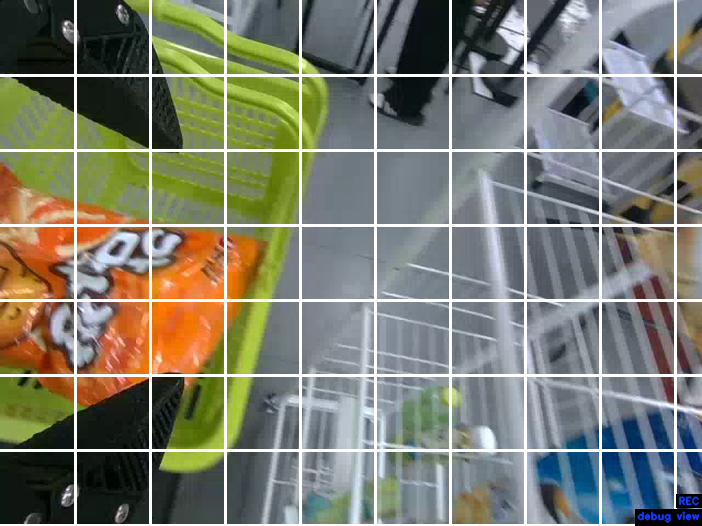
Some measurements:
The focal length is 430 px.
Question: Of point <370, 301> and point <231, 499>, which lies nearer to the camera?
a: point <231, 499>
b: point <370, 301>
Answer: b: point <370, 301>

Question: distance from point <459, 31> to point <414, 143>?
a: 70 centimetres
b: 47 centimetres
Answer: b: 47 centimetres

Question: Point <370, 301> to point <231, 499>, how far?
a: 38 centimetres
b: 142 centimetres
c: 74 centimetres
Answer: c: 74 centimetres

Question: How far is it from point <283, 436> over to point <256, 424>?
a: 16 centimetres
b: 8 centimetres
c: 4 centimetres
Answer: b: 8 centimetres

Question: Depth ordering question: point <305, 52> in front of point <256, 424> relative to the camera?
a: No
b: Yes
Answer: a: No

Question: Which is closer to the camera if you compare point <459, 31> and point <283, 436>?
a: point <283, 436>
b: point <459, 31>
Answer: a: point <283, 436>

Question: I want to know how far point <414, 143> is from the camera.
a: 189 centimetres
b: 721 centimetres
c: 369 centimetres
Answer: a: 189 centimetres

